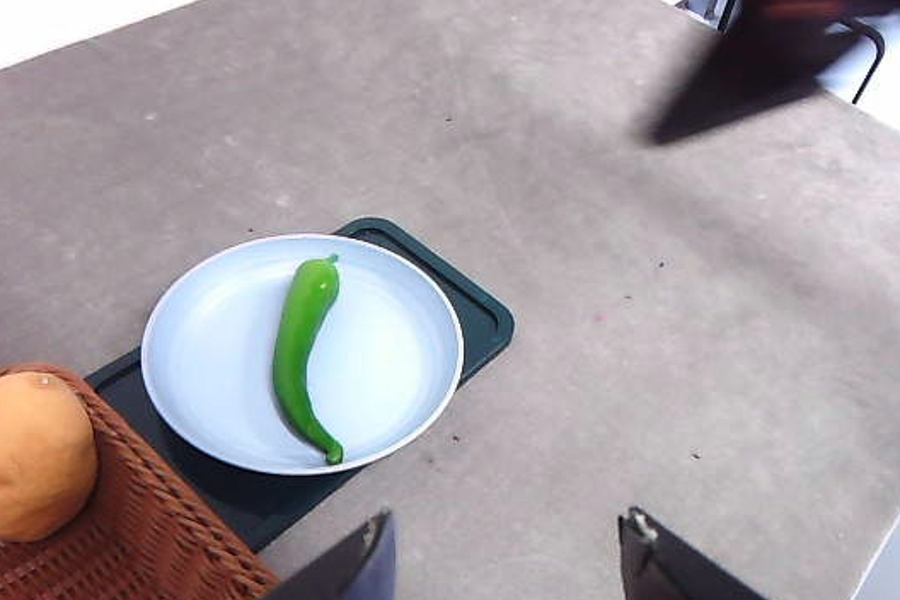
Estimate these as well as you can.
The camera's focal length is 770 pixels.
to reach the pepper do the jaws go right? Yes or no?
no

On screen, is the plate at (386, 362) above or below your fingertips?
above

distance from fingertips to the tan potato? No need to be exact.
0.33 m

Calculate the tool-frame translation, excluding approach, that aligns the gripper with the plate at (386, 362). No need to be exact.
left by 0.09 m; down by 0.10 m

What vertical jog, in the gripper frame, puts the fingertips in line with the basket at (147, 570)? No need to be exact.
down by 0.17 m

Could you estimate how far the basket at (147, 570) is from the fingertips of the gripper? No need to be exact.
0.35 m

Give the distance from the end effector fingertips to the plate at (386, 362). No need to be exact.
0.41 m

